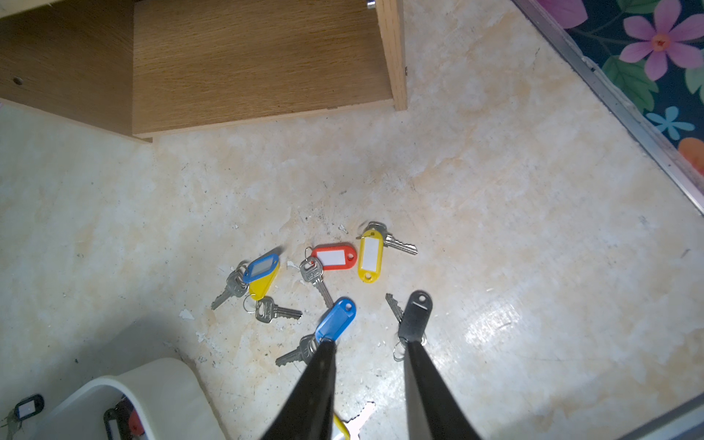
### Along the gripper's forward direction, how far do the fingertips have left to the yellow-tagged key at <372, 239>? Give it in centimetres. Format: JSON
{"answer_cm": 14.5}

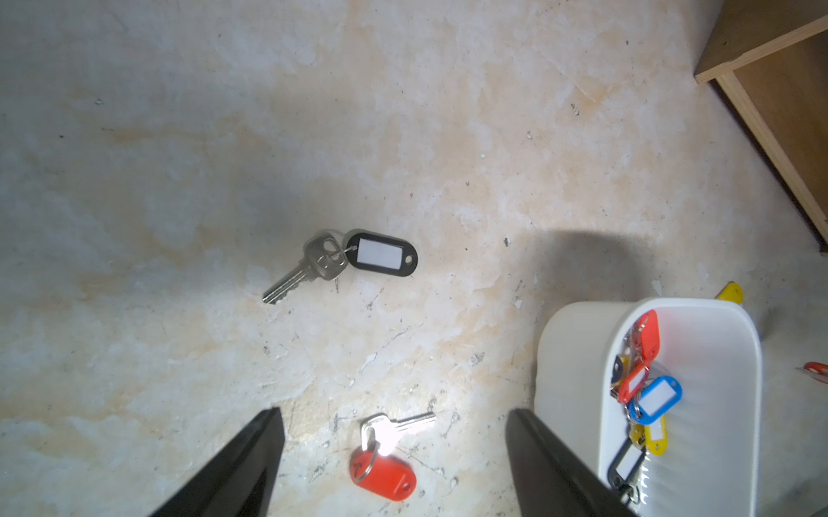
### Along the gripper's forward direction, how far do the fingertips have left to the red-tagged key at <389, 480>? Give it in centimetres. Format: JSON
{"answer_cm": 4.5}

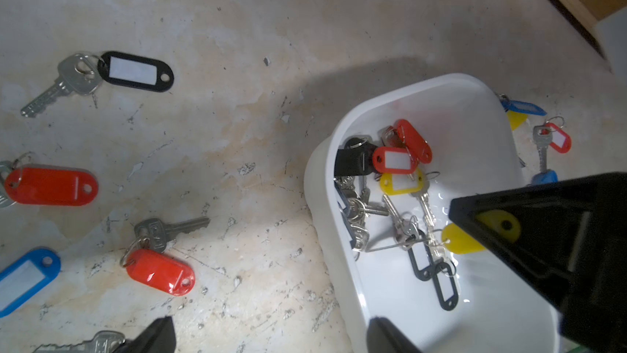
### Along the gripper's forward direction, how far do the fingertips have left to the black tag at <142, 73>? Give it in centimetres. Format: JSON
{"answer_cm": 13.2}

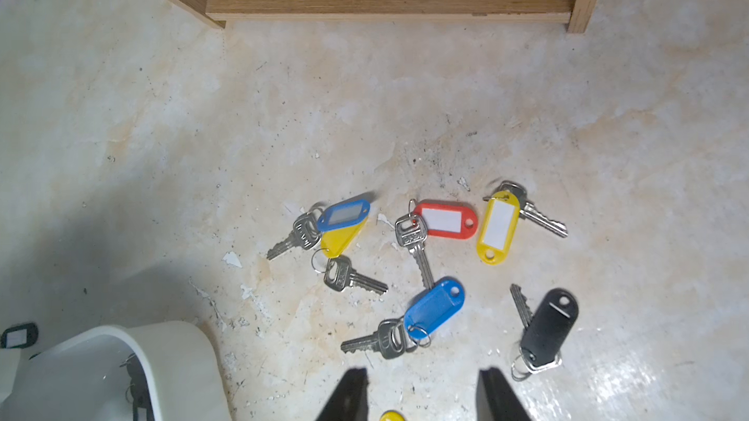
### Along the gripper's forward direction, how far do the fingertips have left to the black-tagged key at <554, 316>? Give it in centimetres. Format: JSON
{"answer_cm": 11.1}

